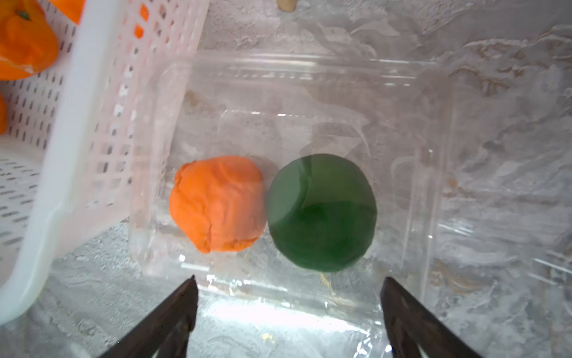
Input: Where in the image can you see an orange fruit?
Output: (x=218, y=205)
Input: At which pixel can you see a white basket, and how far away, in millimeters?
Output: (x=77, y=123), 85 mm
